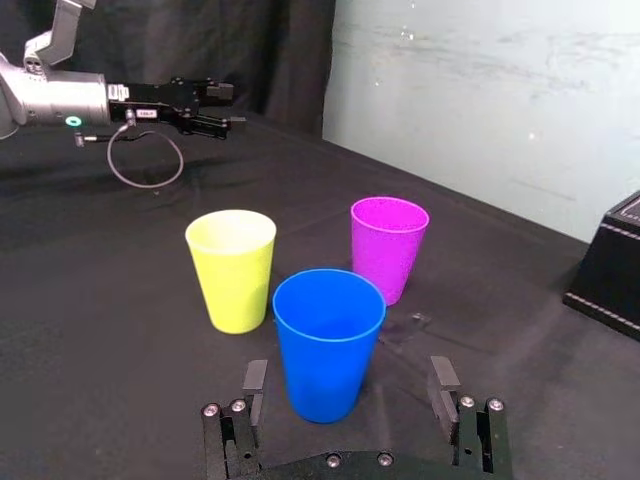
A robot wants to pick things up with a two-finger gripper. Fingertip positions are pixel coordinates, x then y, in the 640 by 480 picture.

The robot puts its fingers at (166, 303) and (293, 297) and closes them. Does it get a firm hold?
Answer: No

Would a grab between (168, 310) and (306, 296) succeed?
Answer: No

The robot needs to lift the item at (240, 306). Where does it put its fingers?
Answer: [[176, 266], [288, 258]]

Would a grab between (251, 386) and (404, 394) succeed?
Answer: No

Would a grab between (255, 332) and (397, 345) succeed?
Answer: Yes

